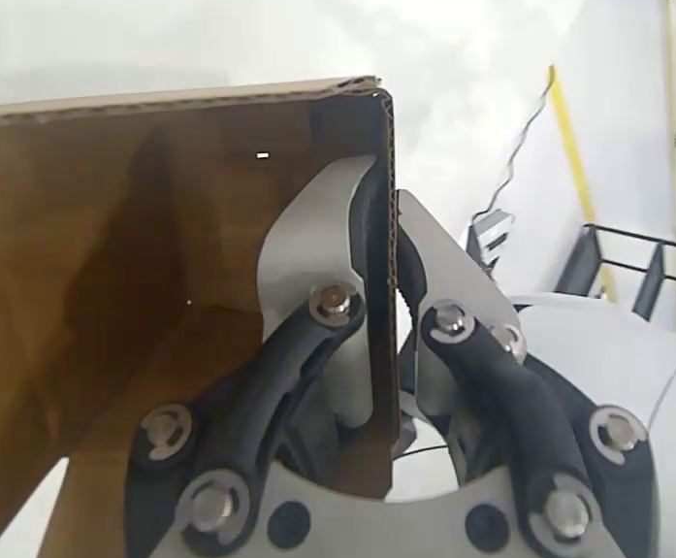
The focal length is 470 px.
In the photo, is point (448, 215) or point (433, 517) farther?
point (448, 215)

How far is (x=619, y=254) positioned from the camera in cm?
291.0

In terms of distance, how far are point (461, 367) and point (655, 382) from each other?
18.17 inches

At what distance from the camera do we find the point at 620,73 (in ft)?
7.197

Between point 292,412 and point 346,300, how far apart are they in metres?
0.022

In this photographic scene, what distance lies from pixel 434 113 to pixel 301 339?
331 mm

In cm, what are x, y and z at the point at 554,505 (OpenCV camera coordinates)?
(2.7, 2.9, 6.0)

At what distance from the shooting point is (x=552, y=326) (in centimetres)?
54.7

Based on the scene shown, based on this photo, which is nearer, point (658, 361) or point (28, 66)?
point (28, 66)

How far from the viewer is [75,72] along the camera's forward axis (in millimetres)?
193

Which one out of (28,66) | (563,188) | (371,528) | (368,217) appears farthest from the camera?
(563,188)

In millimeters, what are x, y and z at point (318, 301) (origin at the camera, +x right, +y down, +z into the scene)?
(-4, 4, 93)

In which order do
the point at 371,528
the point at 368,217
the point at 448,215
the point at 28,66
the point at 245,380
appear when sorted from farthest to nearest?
the point at 448,215 → the point at 28,66 → the point at 368,217 → the point at 245,380 → the point at 371,528

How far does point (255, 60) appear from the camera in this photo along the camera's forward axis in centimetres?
24.7

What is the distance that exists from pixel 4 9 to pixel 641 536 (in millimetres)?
241

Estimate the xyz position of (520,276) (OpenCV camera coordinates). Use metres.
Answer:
(0.823, -0.006, 2.055)

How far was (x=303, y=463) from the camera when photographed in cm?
8.6

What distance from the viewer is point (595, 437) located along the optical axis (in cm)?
7.2

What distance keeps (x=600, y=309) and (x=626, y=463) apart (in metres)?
0.549

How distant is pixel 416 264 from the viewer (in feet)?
0.350

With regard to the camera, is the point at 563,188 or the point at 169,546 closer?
the point at 169,546

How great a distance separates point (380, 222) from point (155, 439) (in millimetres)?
67

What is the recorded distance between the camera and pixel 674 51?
2.697 m
